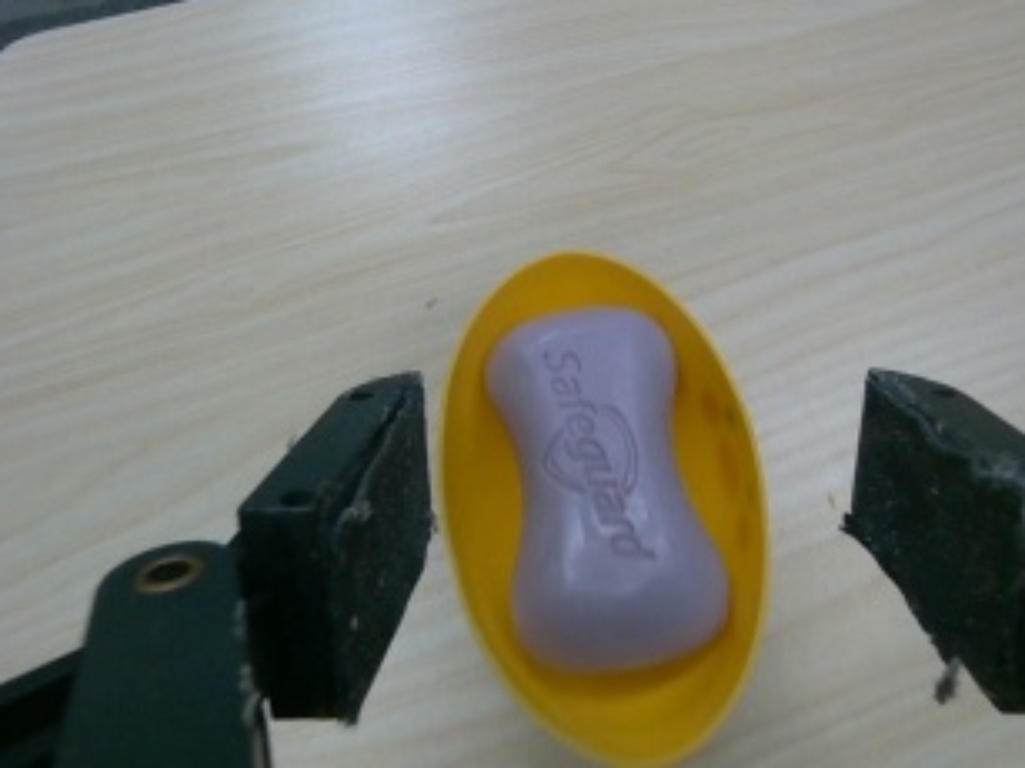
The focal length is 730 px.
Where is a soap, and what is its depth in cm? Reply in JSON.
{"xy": [619, 572], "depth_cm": 15.9}
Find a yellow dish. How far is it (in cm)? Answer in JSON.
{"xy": [632, 716], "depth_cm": 15.8}
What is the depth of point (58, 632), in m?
0.21
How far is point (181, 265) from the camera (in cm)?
26.7
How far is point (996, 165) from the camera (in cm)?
29.0
